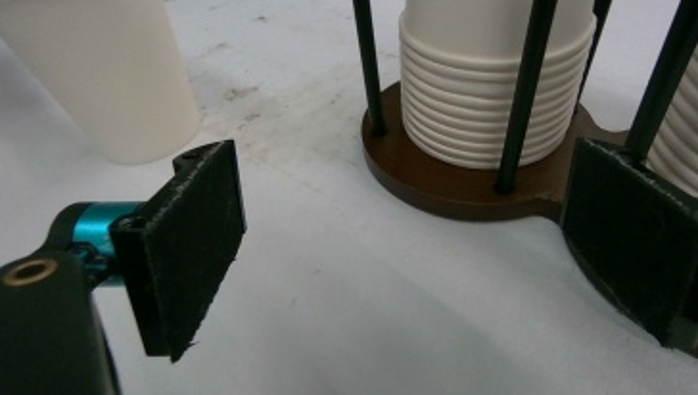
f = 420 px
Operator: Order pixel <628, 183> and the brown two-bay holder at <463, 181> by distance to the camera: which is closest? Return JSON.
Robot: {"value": "pixel <628, 183>"}
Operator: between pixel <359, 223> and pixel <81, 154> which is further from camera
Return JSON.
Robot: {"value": "pixel <81, 154>"}
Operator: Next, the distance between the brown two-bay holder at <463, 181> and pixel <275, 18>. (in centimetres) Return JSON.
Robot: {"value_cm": 24.5}
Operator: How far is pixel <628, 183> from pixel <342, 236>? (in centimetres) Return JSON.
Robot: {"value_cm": 10.8}
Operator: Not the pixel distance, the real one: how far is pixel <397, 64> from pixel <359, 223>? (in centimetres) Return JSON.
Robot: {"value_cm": 13.4}
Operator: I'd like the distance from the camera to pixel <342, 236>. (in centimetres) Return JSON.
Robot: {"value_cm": 16.9}
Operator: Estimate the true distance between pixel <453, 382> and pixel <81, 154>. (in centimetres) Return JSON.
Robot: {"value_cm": 22.2}
